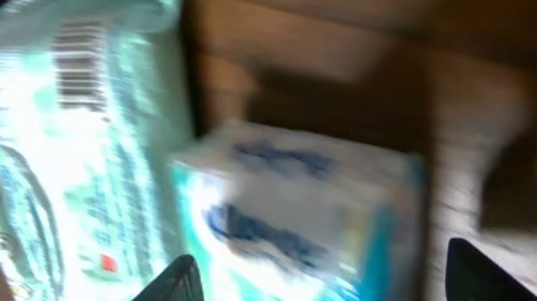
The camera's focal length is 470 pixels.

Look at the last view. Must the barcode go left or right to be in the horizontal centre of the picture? Right.
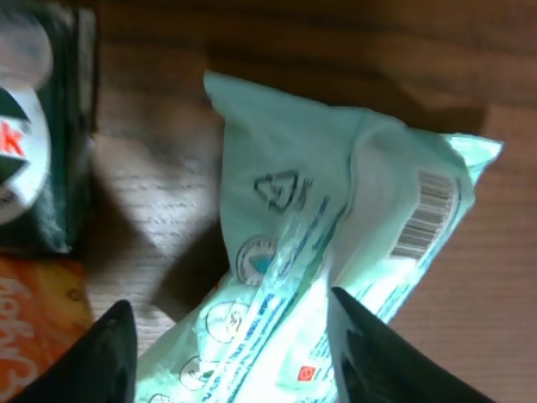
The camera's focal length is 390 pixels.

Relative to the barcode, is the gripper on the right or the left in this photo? Left.
